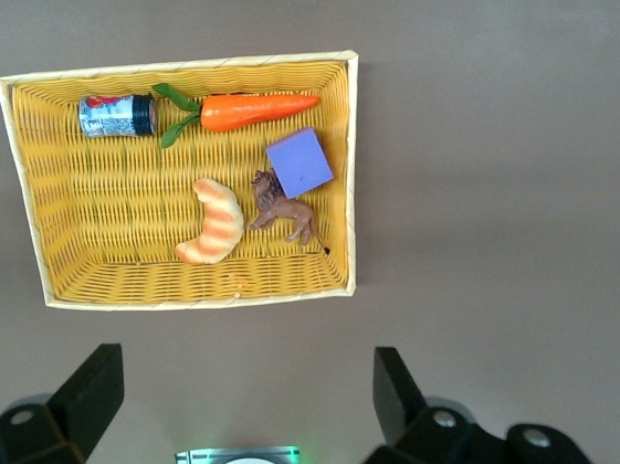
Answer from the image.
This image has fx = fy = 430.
Let's figure out how wide the yellow basket located at (x=113, y=203) is. In cm, please. Roughly is fine.
38

Set the gripper width for the small jar located at (x=127, y=115): how wide is it, in cm? Roughly is fine.
4

Estimate the true distance between the croissant located at (x=223, y=223) and the small jar located at (x=127, y=115). In cm, please. Roughly is fine.
17

Tell me the actual length of the small jar located at (x=127, y=115). In cm, please. Roughly is fine.
8

